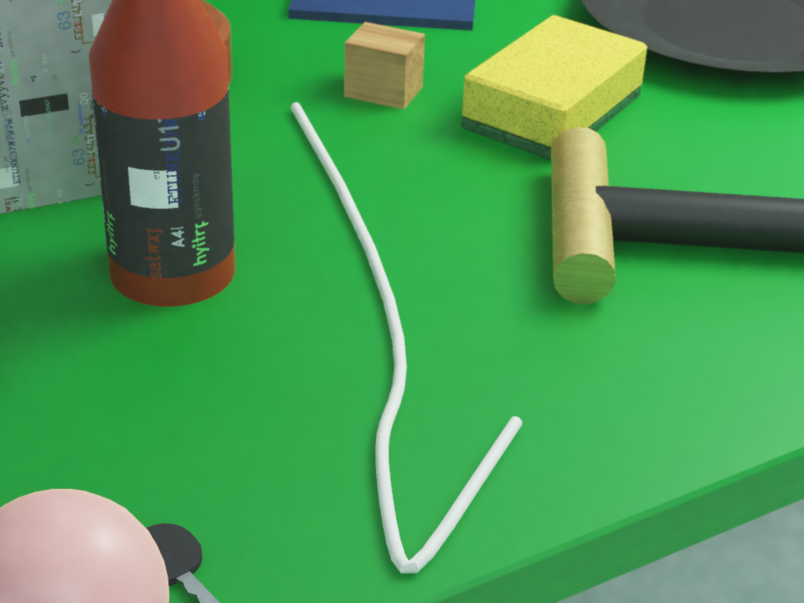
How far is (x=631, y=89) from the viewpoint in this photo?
2.641 ft

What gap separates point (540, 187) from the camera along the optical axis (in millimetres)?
741

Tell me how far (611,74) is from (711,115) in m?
0.07

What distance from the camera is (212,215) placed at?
0.64 meters

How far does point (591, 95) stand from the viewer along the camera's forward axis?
764mm

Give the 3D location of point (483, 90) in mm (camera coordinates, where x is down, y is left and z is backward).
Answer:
(-106, -41, -765)

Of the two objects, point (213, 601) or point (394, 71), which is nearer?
point (213, 601)

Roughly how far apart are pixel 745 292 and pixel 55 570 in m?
0.35

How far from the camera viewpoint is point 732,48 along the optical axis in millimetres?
863

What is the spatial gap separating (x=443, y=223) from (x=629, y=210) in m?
0.09

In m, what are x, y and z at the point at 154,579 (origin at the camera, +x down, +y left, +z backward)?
(0.084, 0.075, -0.459)

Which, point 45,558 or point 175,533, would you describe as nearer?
point 45,558

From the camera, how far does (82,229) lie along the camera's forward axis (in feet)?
2.29

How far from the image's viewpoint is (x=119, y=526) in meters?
0.46

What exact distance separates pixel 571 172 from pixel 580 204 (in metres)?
0.03

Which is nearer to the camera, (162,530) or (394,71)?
(162,530)

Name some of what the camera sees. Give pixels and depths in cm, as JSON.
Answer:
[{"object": "block", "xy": [383, 65], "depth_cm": 79.0}]

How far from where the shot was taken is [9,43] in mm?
660
